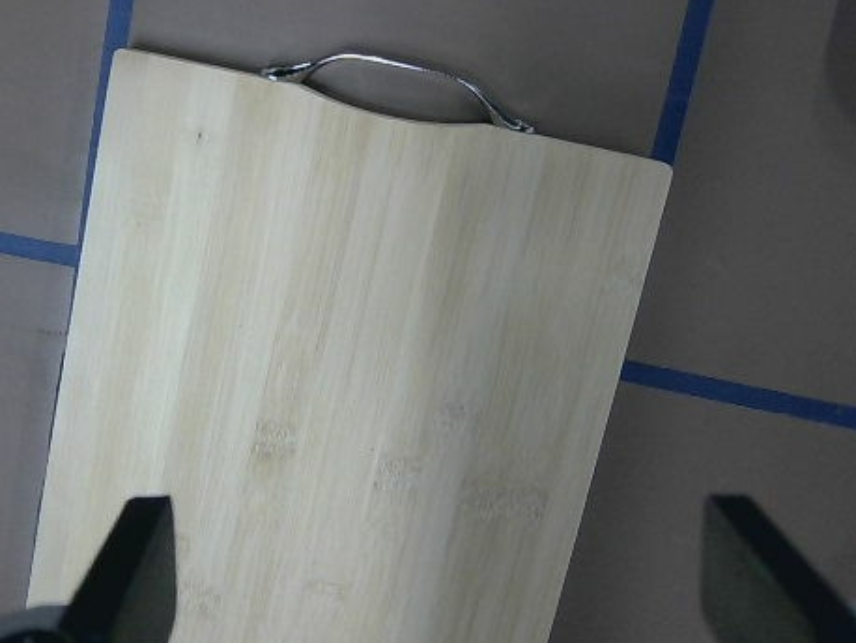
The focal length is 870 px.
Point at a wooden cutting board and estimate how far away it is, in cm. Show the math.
Location: (352, 318)
Endpoints: (70, 333), (598, 446)
Span in the image = sqrt((598 - 70)^2 + (446 - 333)^2) = 540 px
Physical span: about 23.9 cm
Depth = focal length * physical span / span in the image = 870 * 23.9 / 540 = 38.5 cm
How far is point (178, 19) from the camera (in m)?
0.377
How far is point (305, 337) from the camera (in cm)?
38.0
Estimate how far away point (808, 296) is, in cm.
37.4
